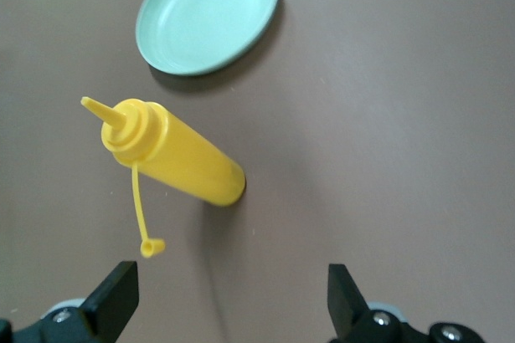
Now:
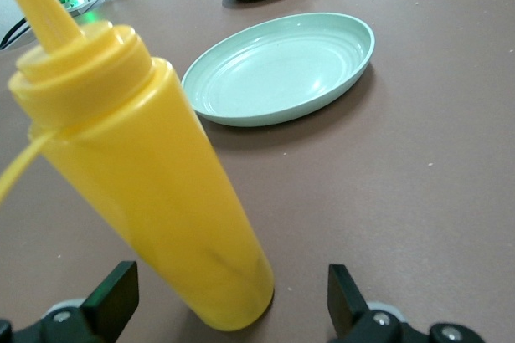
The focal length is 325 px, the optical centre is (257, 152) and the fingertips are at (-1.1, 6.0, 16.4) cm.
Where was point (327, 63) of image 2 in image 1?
out of view
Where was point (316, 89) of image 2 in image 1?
[247, 25]
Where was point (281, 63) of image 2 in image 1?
out of view
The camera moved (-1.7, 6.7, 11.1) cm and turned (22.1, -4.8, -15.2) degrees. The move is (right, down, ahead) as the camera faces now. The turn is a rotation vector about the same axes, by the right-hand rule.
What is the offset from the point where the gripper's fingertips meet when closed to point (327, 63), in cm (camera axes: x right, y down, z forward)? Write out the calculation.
In image 1: out of view, so can't triangulate
Depth ≈ 32.5 cm
Right of the camera = (x - centre x) * depth / focal length = (327 - 257) * 32.5 / 325 = 7.0 cm
Down from the camera = (y - centre y) * depth / focal length = (63 - 152) * 32.5 / 325 = -8.9 cm
From the fingertips = (right, down, depth) - fingertips = (7.0, -8.9, 32.5) - (-1.1, 6.0, 16.4) = (8.1, -14.9, 16.1) cm
Between the fingers? no
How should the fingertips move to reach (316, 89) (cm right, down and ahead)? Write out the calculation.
In image 1: (247, 25)
Lens distortion: small
Without the rotation = (247, 25) rotated by (-22.1, 4.8, 15.2) degrees = (290, 160)
Shift in y = 160 - 89 = 71 px
Pixels from centre = 160 - 152 = 8 px
Depth = (focal length * move down - pixels from centre * move ahead) / shift = (325 * 6.7 - 8 * 11.1) / 71 = (2177.5 - 88.8) / 71 = 2088.7 / 71 = 29.4 cm
Right of the camera = (x - centre x) * depth / focal length = (316 - 257) * 29.4 / 325 = 5.3 cm
Down from the camera = (y - centre y) * depth / focal length = (89 - 152) * 29.4 / 325 = -5.7 cm
From the fingertips = (right, down, depth) - fingertips = (5.3, -5.7, 29.4) - (-1.1, 6.0, 16.4) = (6.4, -11.7, 13.0) cm
Between the fingers? no
